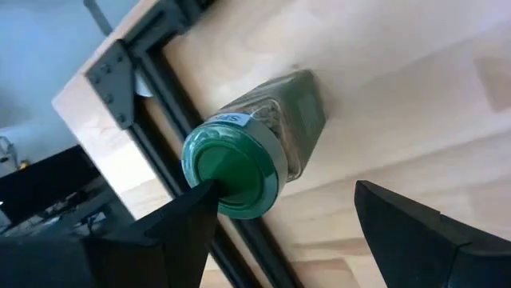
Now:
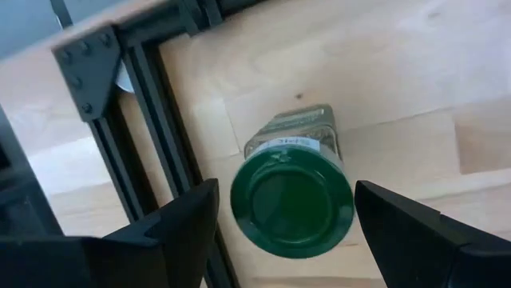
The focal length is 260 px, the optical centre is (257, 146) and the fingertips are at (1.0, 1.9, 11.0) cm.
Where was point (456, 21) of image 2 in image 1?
out of view
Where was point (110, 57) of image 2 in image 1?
[125, 70]
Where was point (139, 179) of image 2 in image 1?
[177, 170]
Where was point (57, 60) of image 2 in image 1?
[90, 82]
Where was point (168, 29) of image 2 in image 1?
[161, 33]
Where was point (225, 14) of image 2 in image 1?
[205, 4]
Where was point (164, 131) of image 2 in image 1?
[183, 124]
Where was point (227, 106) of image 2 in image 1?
[232, 91]
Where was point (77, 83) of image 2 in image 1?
[108, 98]
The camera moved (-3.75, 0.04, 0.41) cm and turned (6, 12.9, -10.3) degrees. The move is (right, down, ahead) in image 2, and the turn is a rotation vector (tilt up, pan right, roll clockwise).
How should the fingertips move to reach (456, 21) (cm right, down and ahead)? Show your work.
Same point in image 1: out of view, so can't triangulate
Estimated depth: about 15.2 cm
Right of the camera: about 11.8 cm
Down from the camera: about -7.5 cm
Offset = (right, down, depth) - fingertips = (11.8, -7.5, 15.2) - (1.0, 1.9, 11.0) = (10.8, -9.4, 4.2) cm
Between the fingers? no
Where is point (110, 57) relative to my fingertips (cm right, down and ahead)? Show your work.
Same point in image 1: (125, 70)
Lens distortion: small
With the camera's turn undone = (125, 70) rotated by (-6, -12.9, 10.3) degrees = (63, 59)
Shift in x = 63 - 110 = -47 px
Pixels from centre = 63 - 257 = -194 px
Depth = (focal length * move right - pixels from centre * move ahead) / shift = (260 * (-3.75) - (-194) * 0.41) / (-47) = (-975 - (-79.54)) / (-47) = -895.46 / (-47) = 19.1 cm
Right of the camera: about -11.0 cm
Down from the camera: about -6.7 cm
Offset = (right, down, depth) - fingertips = (-11.0, -6.7, 19.1) - (1.0, 1.9, 11.0) = (-12.0, -8.6, 8.1) cm
Between the fingers? no
